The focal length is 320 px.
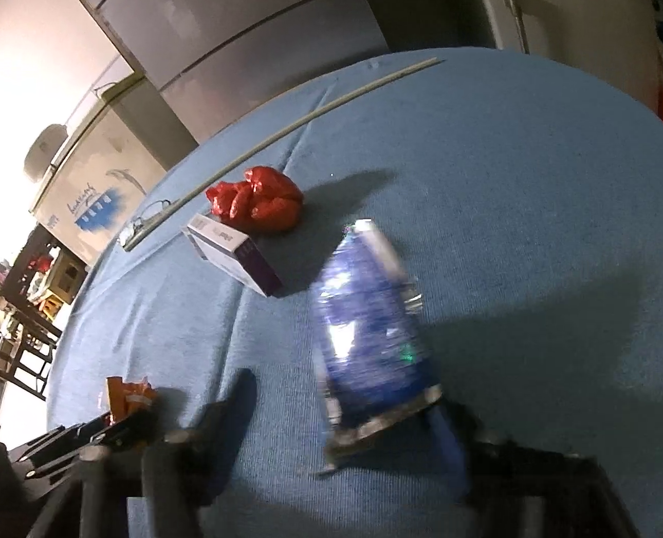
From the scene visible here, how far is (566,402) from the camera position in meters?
0.098

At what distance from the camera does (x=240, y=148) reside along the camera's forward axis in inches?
18.00

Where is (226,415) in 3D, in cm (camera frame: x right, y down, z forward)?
(-6.4, 8.8, 16.9)

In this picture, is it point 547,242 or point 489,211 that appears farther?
point 489,211

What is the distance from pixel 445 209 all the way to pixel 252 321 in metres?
0.149

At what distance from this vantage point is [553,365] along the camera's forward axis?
0.363 feet

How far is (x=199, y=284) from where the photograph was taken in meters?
0.267

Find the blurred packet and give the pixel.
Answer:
[369,325]

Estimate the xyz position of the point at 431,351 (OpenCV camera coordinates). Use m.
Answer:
(0.048, 0.039, 0.143)

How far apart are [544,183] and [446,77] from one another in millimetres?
246

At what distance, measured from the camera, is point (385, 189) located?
0.235 m

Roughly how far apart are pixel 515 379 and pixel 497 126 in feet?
0.710

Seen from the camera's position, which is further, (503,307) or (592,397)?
(503,307)

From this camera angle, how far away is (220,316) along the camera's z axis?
228mm

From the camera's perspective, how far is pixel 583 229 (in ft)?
0.459

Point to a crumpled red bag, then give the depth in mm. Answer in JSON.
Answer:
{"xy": [256, 202], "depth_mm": 238}

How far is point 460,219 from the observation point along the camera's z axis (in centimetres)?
18.5

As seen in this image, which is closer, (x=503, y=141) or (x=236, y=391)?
(x=236, y=391)

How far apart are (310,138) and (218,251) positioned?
0.209m
